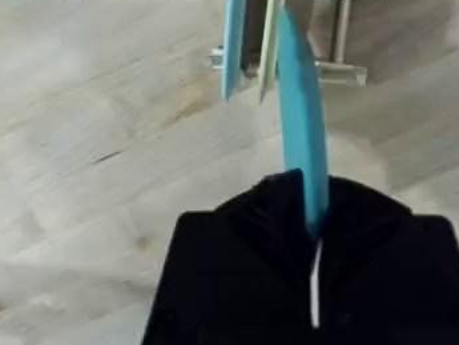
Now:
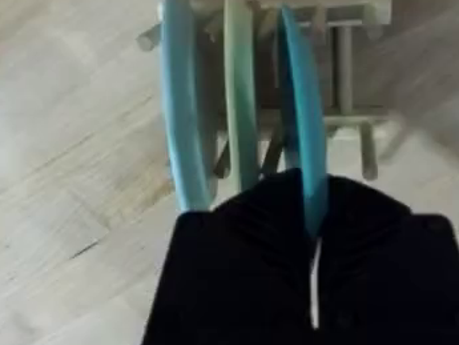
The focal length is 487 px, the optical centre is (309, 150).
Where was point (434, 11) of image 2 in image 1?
[409, 1]
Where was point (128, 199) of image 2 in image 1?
[155, 115]
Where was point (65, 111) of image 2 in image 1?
[128, 34]
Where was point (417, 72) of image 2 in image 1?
[392, 44]
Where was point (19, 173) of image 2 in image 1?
[75, 81]
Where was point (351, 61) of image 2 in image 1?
[347, 28]
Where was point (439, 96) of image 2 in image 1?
[406, 66]
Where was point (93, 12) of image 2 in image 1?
out of view
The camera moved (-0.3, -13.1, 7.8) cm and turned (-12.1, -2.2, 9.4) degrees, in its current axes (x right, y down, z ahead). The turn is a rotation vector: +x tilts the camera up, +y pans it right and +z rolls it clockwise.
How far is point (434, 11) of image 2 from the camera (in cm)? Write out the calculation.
Same point in image 1: (409, 1)
Lens distortion: small
Without the rotation = (409, 1) rotated by (12.1, 2.2, -9.4) degrees = (402, -141)
Parallax in y = -141 - 11 = -152 px
Pixels from centre = -141 - 150 = -291 px
Depth = (focal length · move down - pixels from centre · move ahead) / parallax = (487 · (-13.1) - (-291) · 7.8) / (-152) = (-6379.7 - (-2269.8)) / (-152) = -4109.9 / (-152) = 27.0 cm
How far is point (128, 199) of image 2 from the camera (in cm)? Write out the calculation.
Same point in image 1: (155, 115)
Lens distortion: small
Without the rotation = (155, 115) rotated by (12.1, 2.2, -9.4) degrees = (158, 35)
Parallax in y = 35 - 199 = -164 px
Pixels from centre = 35 - 150 = -115 px
Depth = (focal length · move down - pixels from centre · move ahead) / parallax = (487 · (-13.1) - (-115) · 7.8) / (-164) = (-6379.7 - (-897)) / (-164) = -5482.7 / (-164) = 33.4 cm
